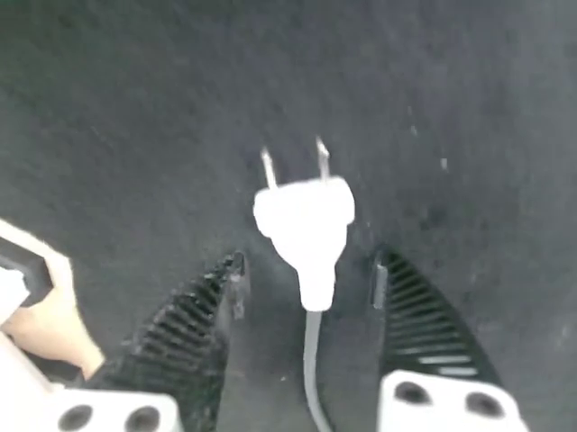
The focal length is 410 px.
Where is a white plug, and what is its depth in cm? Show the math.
Position in the image: (305, 216)
Opposite edges: (273, 242), (352, 196)
Apparent size = sqrt((352 - 273)**2 + (242 - 196)**2) = 91 px
Actual size ~ 2.6 cm
Depth = focal length * actual size / apparent size = 410 * 2.6 / 91 = 11.7 cm
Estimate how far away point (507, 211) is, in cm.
11.1
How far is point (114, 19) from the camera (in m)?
0.094
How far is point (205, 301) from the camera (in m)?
0.103
